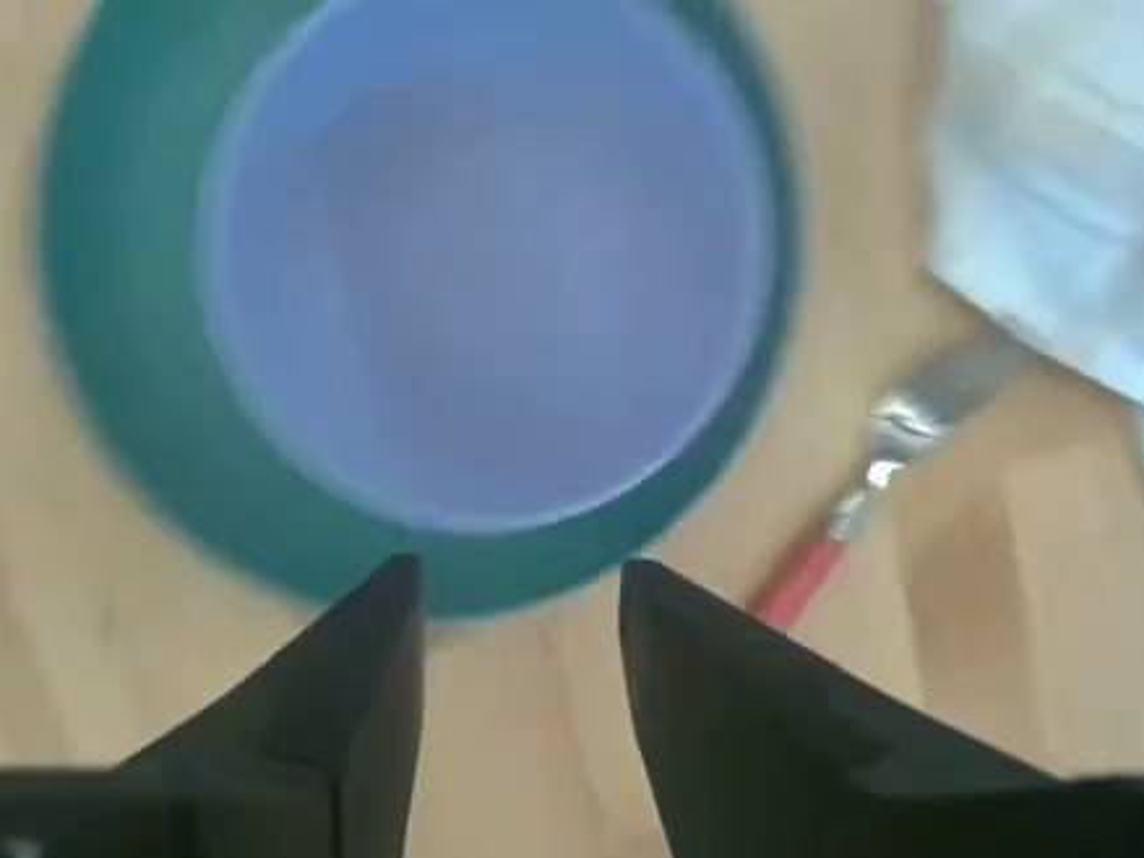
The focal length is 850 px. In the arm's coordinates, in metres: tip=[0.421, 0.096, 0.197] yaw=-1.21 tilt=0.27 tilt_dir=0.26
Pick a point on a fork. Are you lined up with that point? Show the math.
Fork: at (965, 374)
Spot straight below the gripper: (475, 489)
Error right in the image ≈ 0.193 m
Error up in the image ≈ 0.034 m
Image right, in the arm's axes = (cos(yaw), sin(yaw)) = (cos(-1.21), sin(-1.21)) = (0.353, -0.936)
Image up, in the arm's axes = (-sin(yaw), cos(yaw)) = (0.936, 0.353)
Move = error right × image right + error up × image up = 0.193 × (0.353, -0.936) + 0.034 × (0.936, 0.353) = (0.100, -0.169) m
New position = tip + move = (0.421, 0.096) + (0.100, -0.169) = (0.521, -0.073) m
Length of the move = √(0.100² + (-0.169)²) = 0.196 m
Lined up (within 0.02 m)? 0.196 ≥ 0.02, so no
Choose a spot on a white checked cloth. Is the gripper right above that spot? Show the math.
White checked cloth: at (1111, 118)
Spot straight below the gripper: (475, 489)
Error right in the image ≈ 0.212 m
Error up in the image ≈ 0.118 m
Image right, in the arm's axes = (cos(yaw), sin(yaw)) = (cos(-1.21), sin(-1.21)) = (0.353, -0.936)
Image up, in the arm's axes = (-sin(yaw), cos(yaw)) = (0.936, 0.353)
Move = error right × image right + error up × image up = 0.212 × (0.353, -0.936) + 0.118 × (0.936, 0.353) = (0.185, -0.157) m
New position = tip + move = (0.421, 0.096) + (0.185, -0.157) = (0.606, -0.061) m
Length of the move = √(0.185² + (-0.157)²) = 0.243 m
Lined up (within 0.02 m)? 0.243 ≥ 0.02, so no
